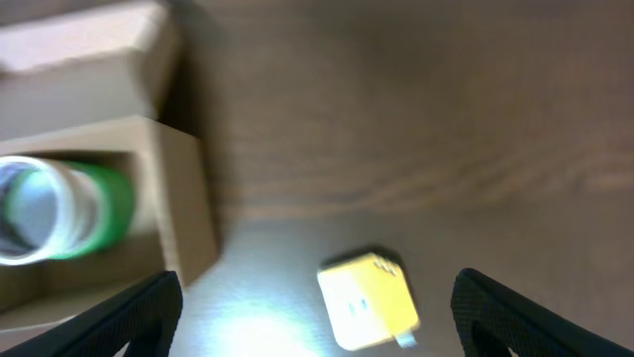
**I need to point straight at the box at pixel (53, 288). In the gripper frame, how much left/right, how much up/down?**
left: 27.4 centimetres / down: 17.3 centimetres

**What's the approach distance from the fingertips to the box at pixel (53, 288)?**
approximately 18.1 centimetres

